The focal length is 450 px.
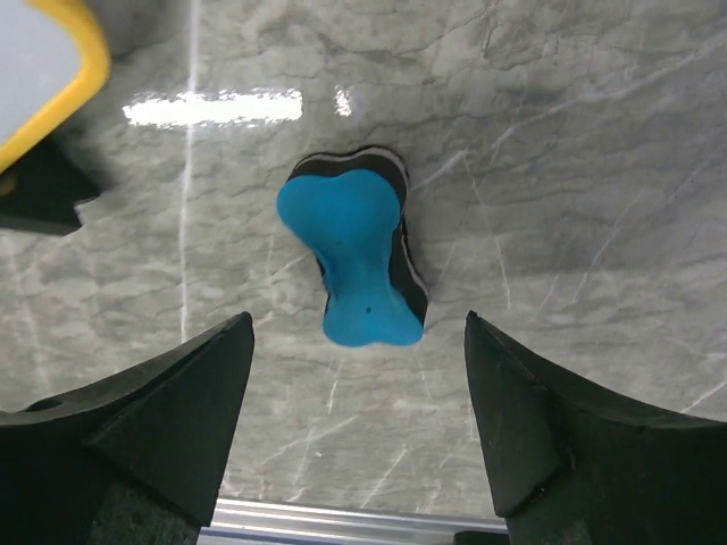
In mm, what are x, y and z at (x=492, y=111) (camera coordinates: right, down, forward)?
(34, -45, 127)

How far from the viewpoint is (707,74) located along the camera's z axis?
11.4cm

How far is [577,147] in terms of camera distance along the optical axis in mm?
130

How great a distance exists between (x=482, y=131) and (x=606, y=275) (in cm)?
7.2

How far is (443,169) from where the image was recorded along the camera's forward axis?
0.14 meters

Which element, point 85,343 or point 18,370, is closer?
point 85,343

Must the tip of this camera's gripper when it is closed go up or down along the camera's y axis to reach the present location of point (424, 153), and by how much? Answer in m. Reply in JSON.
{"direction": "up", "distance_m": 0.054}

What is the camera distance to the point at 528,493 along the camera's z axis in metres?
0.09

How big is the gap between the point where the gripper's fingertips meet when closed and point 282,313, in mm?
54

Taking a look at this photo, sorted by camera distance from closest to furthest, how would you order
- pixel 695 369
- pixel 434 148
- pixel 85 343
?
pixel 434 148
pixel 695 369
pixel 85 343

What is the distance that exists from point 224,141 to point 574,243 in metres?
0.12

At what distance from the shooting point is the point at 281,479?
29.7 cm

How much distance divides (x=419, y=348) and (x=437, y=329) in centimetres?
1.4

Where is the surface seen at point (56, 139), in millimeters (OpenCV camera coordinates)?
(-107, -45, 149)

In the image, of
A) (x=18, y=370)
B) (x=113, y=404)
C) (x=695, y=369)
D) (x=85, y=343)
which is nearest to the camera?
(x=113, y=404)

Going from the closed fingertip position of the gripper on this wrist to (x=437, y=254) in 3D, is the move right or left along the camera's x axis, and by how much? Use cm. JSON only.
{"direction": "right", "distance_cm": 2.9}

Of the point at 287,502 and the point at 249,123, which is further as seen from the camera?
the point at 287,502

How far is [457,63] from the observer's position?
120 mm

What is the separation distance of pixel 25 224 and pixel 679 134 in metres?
0.20

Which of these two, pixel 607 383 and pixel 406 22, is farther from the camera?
pixel 607 383

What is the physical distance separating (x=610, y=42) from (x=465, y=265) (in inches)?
3.16

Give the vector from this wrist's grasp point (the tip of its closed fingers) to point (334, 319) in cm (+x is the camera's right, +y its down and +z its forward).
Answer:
(-0.8, -0.1, 1.2)

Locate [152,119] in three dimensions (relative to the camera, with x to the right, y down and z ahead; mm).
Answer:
(-70, -48, 141)

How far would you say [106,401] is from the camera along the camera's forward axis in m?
0.08

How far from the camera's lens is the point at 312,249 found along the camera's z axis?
141mm

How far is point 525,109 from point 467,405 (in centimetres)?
14.5

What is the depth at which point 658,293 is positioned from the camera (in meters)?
0.16
